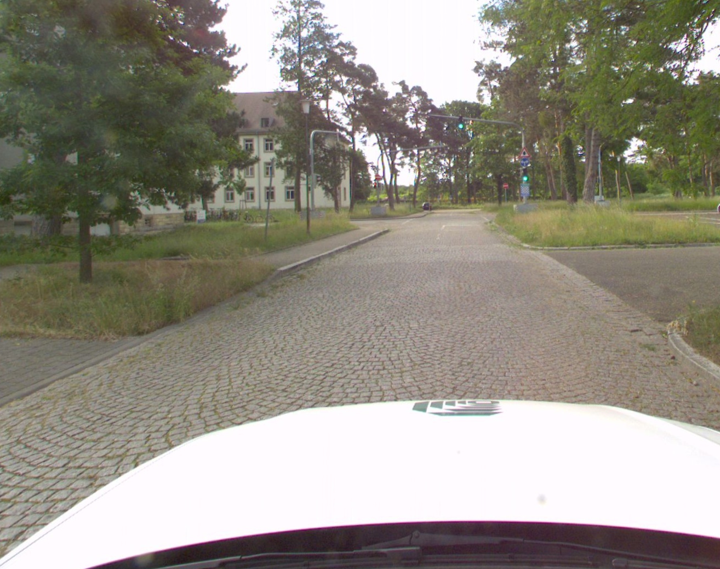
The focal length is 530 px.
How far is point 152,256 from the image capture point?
49.8ft

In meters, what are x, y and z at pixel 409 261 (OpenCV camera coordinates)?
(1.28, -0.58, 13.21)

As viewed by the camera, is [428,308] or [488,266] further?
[488,266]

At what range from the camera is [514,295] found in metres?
8.31

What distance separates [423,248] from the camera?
16.8 meters

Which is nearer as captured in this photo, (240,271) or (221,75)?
(221,75)

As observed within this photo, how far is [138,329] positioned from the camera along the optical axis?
307 inches

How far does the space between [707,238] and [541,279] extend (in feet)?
28.7

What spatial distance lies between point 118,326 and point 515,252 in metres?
10.3

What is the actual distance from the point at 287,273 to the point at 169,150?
357 centimetres

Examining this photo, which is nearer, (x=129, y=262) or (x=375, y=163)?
(x=129, y=262)

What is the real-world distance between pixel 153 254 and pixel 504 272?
31.2 feet

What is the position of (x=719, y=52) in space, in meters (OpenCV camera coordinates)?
(3.62, -2.27, 4.58)

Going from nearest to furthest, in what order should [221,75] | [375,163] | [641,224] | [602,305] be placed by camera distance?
1. [602,305]
2. [221,75]
3. [641,224]
4. [375,163]

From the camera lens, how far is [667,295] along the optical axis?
765 cm

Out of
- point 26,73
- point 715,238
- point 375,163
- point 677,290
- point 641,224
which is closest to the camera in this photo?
point 677,290

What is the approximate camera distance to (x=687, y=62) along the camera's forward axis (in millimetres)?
6345

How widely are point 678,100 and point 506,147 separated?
5989 centimetres

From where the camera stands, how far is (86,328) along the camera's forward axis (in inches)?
308

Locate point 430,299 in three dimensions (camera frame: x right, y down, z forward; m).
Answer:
(1.10, 0.21, 8.10)

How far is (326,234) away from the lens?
23395 mm

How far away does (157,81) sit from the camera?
10840 mm

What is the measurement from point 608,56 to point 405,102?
249ft
